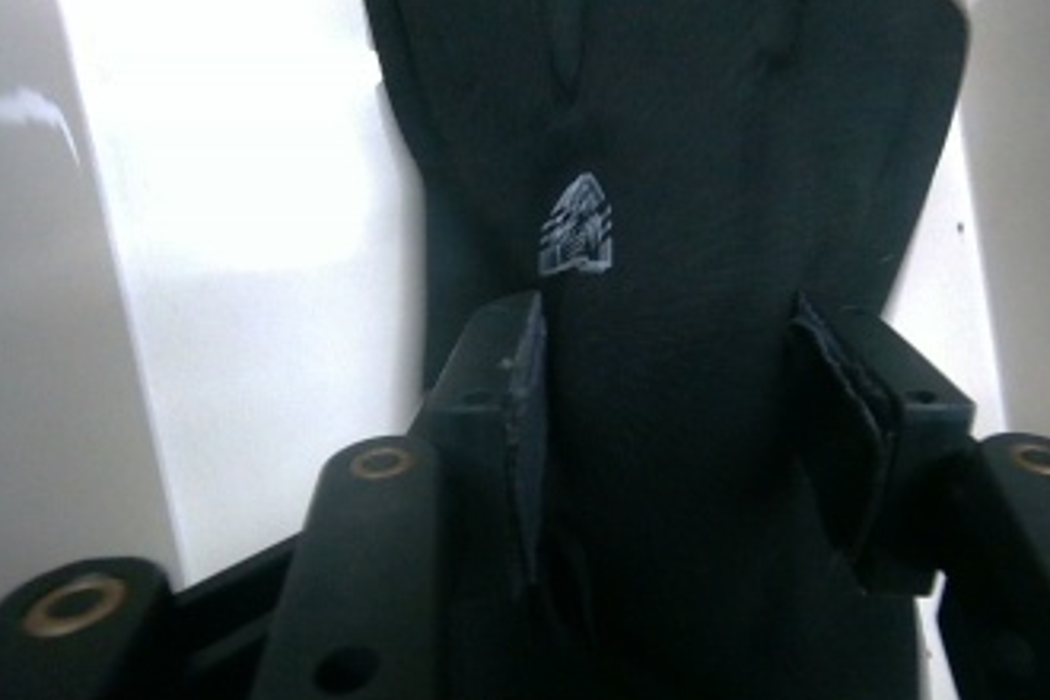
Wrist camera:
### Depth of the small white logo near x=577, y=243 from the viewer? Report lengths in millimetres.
112 mm

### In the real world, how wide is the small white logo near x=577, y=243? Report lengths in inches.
0.5 in

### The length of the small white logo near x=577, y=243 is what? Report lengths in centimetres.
1.6 cm

